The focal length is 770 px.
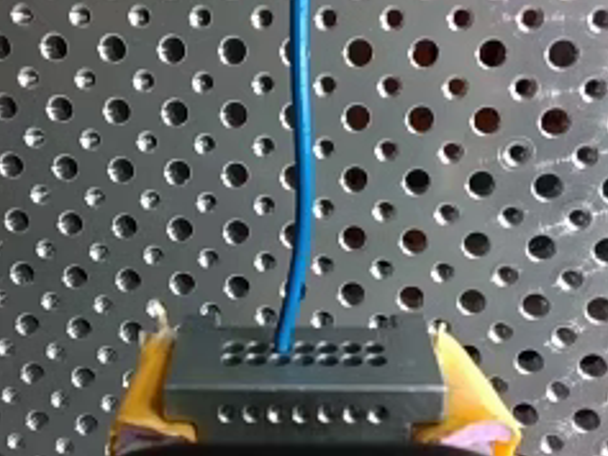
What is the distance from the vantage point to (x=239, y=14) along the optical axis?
244 mm

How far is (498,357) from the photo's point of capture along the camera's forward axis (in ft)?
0.860

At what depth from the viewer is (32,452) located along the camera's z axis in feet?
0.990

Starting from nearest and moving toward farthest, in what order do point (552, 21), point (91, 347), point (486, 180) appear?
point (552, 21) → point (486, 180) → point (91, 347)

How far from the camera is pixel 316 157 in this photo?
9.93 inches

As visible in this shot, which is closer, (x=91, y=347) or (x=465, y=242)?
(x=465, y=242)

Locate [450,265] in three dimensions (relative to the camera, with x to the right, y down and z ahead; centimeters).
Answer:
(4.8, 1.2, 25.6)

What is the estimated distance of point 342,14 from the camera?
239mm

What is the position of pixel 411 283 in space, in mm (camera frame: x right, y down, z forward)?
(36, 19, 259)

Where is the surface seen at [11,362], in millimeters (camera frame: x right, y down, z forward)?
(-111, 51, 292)

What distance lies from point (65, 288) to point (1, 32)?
0.297 ft

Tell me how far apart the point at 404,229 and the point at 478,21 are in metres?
0.068

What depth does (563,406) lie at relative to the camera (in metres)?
0.263

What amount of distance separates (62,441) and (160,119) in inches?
5.38

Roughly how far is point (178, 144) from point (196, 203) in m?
0.021

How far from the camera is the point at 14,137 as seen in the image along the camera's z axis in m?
0.266

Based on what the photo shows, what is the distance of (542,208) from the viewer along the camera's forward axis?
0.246m

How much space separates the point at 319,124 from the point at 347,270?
5.0 centimetres

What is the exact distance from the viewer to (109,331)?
28.1cm

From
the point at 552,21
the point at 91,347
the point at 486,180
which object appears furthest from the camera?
the point at 91,347

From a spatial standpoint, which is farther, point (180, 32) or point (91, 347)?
point (91, 347)

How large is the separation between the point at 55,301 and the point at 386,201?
0.424ft
